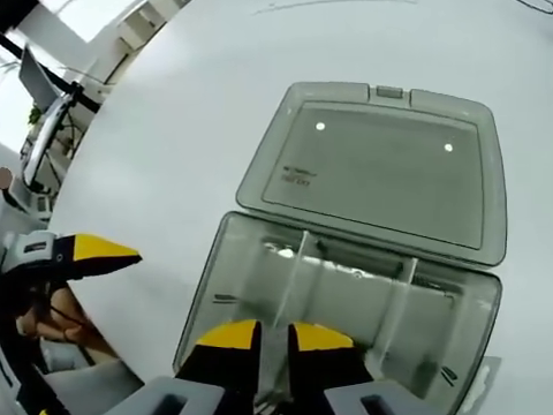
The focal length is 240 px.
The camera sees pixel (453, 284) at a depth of 11.7 centimetres.
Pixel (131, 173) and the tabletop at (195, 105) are 12.9 centimetres apart.
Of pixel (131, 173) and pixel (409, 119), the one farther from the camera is pixel (131, 173).
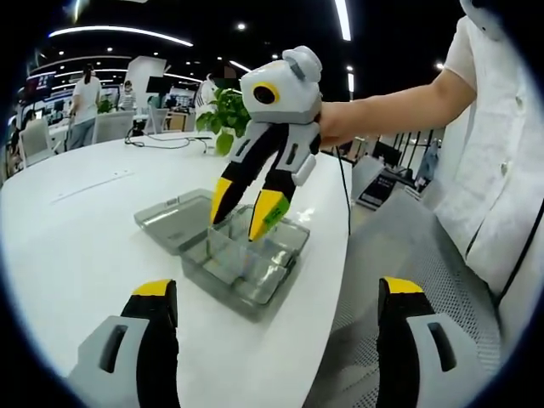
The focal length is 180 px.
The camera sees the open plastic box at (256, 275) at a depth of 21.3 centimetres.
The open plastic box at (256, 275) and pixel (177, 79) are 597.1 centimetres apart.
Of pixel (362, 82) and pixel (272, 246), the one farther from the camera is pixel (362, 82).
